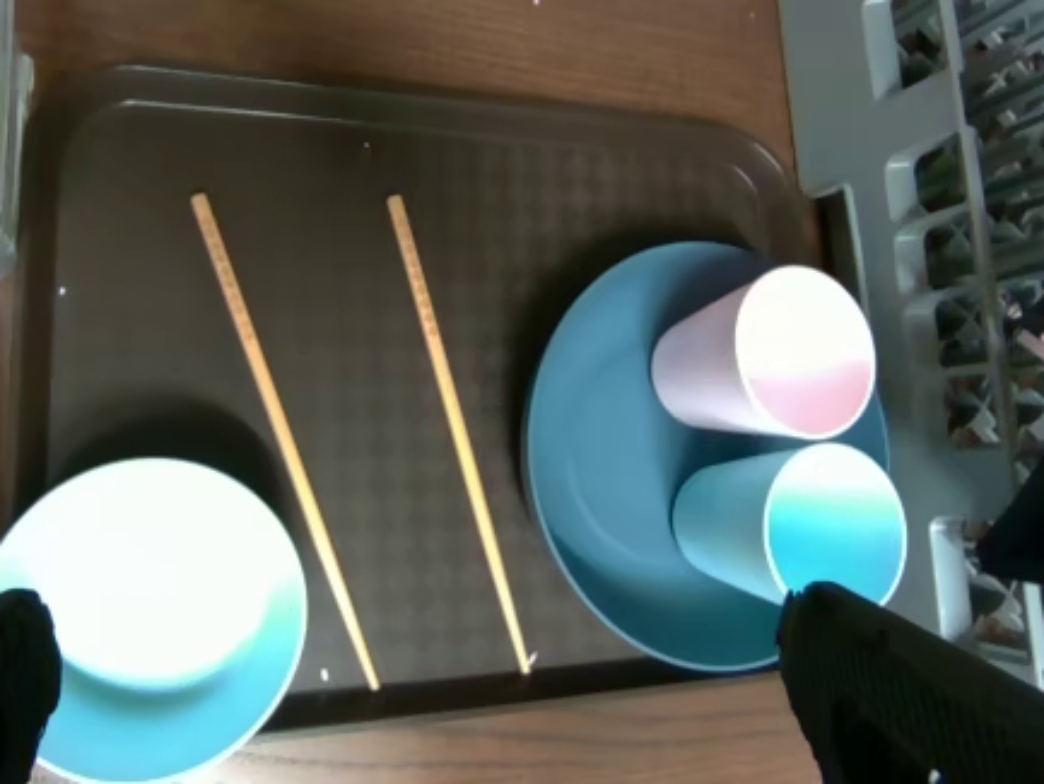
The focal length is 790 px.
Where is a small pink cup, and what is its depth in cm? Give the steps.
Location: (763, 360)
Opposite edges: (763, 276), (763, 433)
Size in the image = 433 - 276 = 157 px
Real size ≈ 6.8 cm
Depth = focal length × real size / size in the image = 790 × 6.8 / 157 = 34.2 cm
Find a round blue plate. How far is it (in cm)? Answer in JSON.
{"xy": [613, 454], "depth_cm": 40.1}
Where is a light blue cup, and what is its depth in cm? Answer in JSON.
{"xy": [789, 517], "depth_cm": 37.1}
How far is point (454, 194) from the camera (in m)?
0.40
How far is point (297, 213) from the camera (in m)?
0.38
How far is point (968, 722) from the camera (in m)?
0.07
